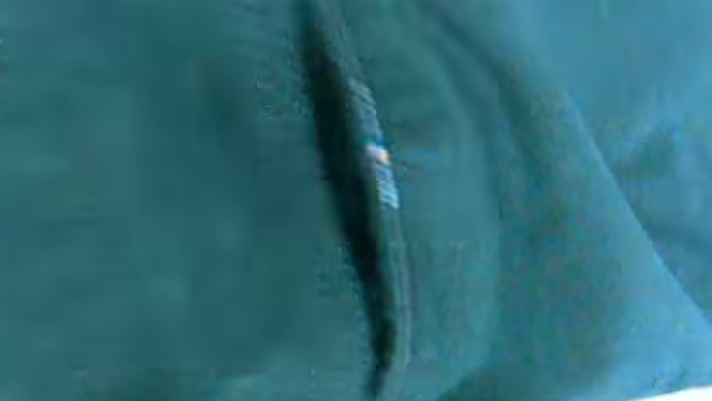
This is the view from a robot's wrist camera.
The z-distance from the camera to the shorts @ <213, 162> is 133 millimetres.
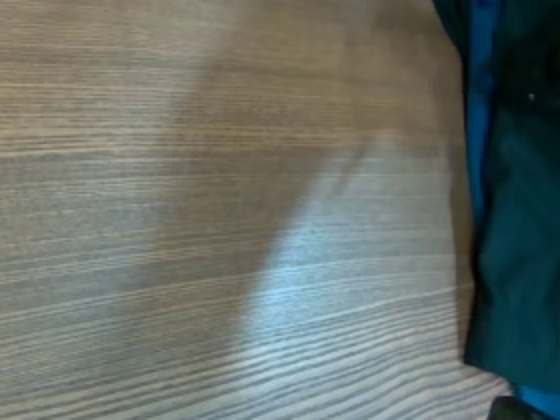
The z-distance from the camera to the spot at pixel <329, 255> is 466 millimetres.
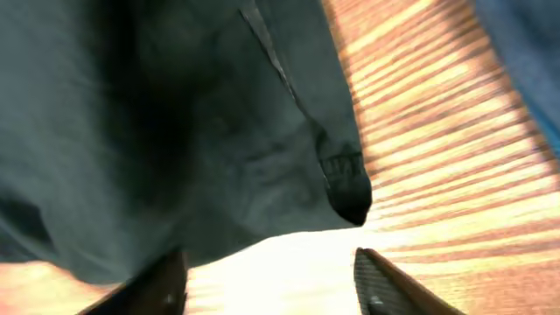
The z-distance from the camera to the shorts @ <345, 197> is 167 millimetres.
